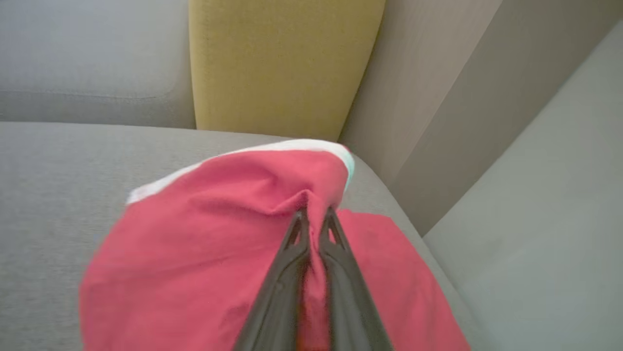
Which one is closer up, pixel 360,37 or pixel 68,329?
pixel 68,329
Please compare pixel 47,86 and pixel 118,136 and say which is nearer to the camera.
pixel 118,136
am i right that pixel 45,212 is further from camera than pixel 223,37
no
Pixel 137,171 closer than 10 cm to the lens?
no
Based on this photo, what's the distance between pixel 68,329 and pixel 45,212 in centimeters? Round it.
11 cm
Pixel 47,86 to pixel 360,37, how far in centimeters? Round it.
52 cm
